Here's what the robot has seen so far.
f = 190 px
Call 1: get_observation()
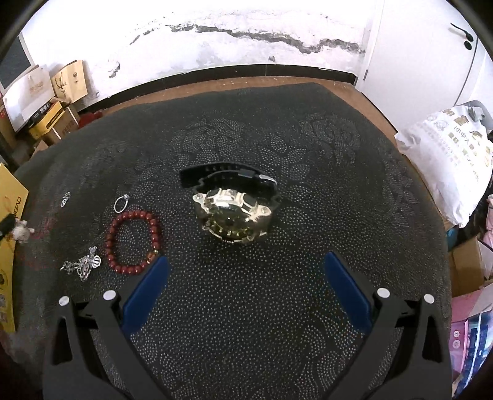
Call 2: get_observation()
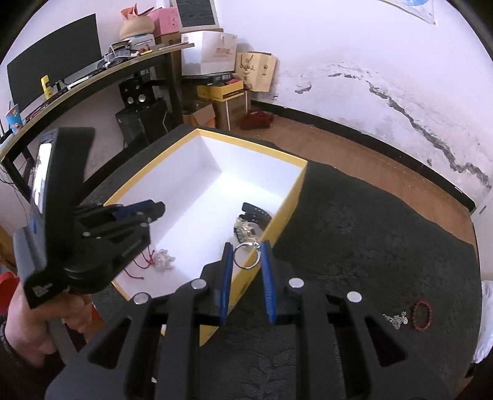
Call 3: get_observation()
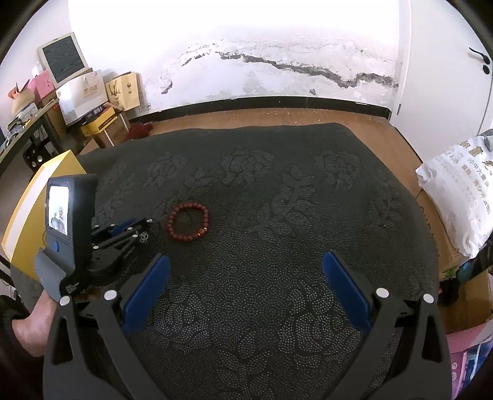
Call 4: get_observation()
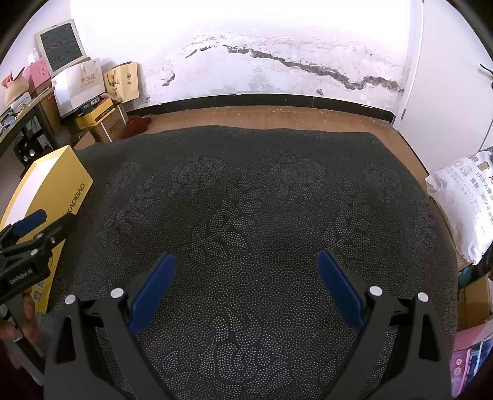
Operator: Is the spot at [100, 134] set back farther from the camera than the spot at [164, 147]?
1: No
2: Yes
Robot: 2
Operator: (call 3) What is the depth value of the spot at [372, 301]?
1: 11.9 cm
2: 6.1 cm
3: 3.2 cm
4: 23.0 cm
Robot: 2
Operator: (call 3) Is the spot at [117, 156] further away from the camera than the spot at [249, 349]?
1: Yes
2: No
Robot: 1
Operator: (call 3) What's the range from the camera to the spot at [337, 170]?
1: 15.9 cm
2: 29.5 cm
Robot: 2
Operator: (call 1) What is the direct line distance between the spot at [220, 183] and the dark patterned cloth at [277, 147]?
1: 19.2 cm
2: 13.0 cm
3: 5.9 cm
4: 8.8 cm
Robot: 4
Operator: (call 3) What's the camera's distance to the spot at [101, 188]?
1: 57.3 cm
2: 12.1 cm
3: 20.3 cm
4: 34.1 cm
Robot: 4
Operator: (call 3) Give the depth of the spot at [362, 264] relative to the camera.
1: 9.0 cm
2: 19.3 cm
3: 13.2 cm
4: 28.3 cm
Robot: 2
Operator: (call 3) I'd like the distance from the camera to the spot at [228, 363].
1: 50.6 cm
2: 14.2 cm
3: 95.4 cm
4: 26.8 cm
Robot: 2
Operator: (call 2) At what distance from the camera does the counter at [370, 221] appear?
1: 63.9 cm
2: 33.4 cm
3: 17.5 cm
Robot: 2
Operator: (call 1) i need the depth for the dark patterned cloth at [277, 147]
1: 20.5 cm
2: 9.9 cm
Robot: 1
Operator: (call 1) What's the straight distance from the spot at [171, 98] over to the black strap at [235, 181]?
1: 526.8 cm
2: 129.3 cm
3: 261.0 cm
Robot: 2
